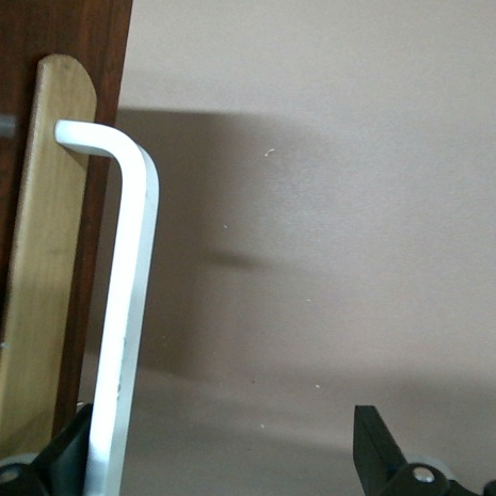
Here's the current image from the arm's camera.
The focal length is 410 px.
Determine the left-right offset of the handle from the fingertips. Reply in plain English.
Close to 4 centimeters to the left.
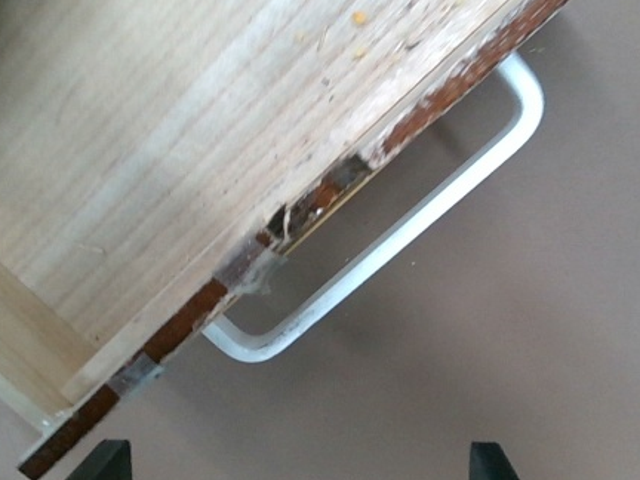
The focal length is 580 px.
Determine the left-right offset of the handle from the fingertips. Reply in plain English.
Close to 3 centimeters to the left.
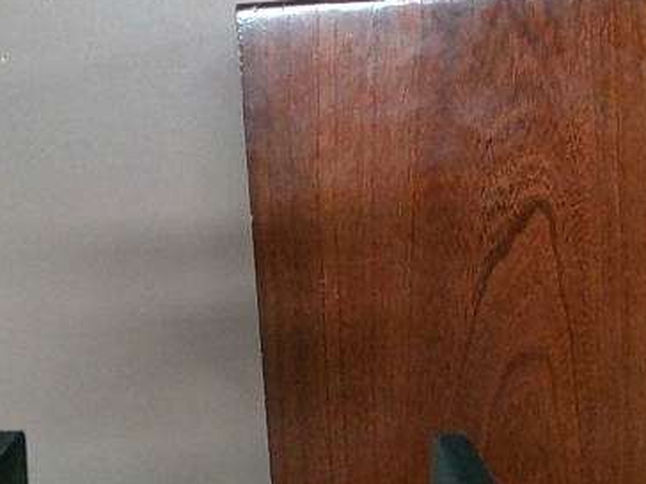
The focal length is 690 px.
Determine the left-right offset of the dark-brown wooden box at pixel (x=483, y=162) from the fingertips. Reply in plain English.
Close to 12 centimeters to the right.
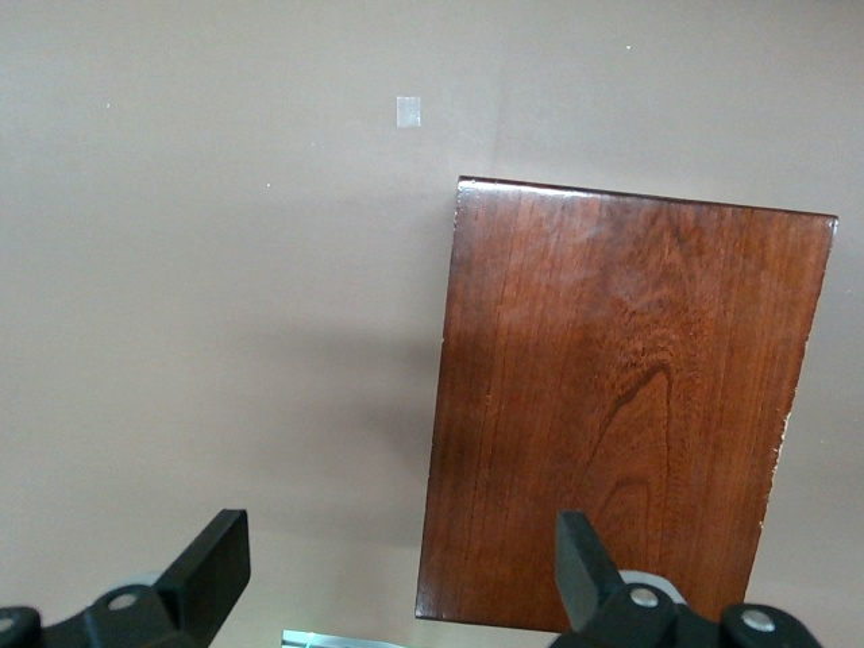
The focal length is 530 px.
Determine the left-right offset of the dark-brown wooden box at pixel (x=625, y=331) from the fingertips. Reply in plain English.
Close to 14 centimeters to the right.
